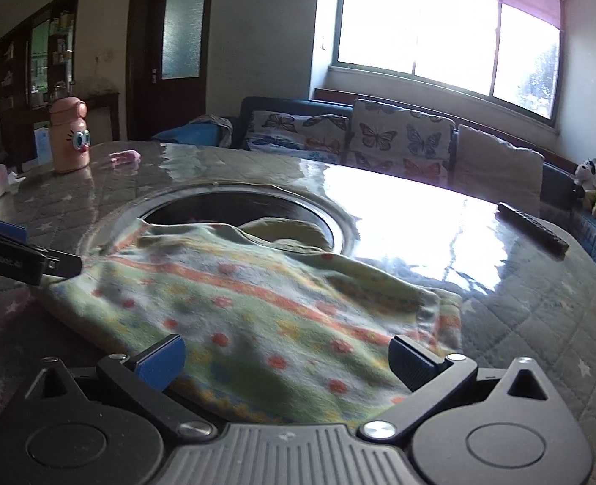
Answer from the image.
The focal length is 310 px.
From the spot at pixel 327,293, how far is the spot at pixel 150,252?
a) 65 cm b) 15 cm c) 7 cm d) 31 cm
b)
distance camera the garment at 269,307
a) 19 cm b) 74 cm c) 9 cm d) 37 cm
a)
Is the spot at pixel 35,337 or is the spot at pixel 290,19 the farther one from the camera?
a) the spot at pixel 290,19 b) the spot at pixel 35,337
a)
